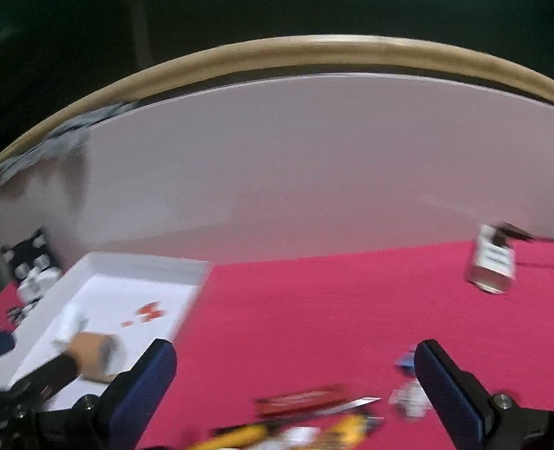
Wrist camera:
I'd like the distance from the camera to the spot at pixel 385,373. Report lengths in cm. 22.0 centimeters
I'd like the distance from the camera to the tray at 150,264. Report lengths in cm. 38.5 centimeters
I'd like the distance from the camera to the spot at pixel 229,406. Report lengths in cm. 21.3 centimeters
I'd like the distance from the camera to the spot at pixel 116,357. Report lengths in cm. 24.8 centimeters
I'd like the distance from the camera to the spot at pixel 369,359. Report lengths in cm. 23.8 centimeters
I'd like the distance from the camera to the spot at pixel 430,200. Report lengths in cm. 36.5 centimeters
